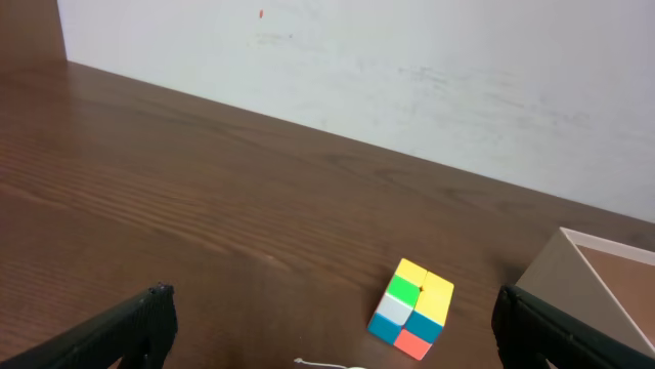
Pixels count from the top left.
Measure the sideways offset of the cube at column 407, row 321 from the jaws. Right: 62 mm.
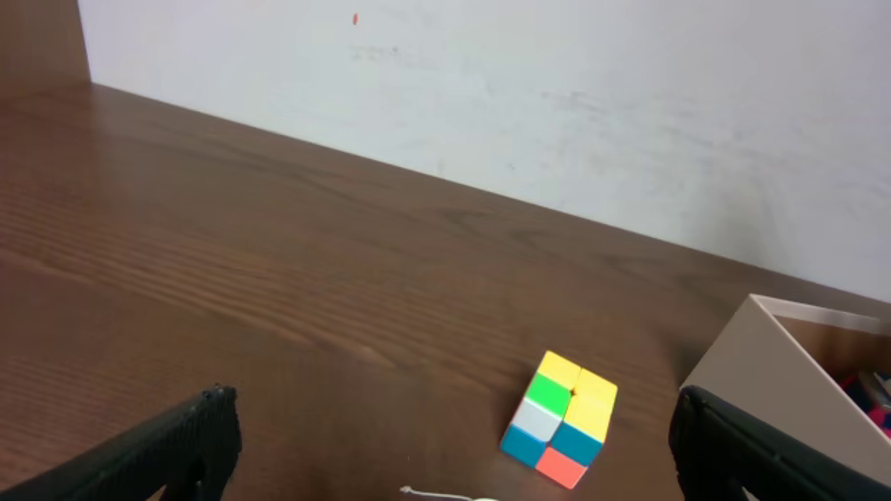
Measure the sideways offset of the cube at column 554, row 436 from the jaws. Right: 62 mm.
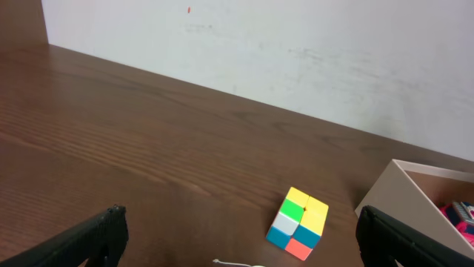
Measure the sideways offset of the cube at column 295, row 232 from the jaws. Right: 62 mm.
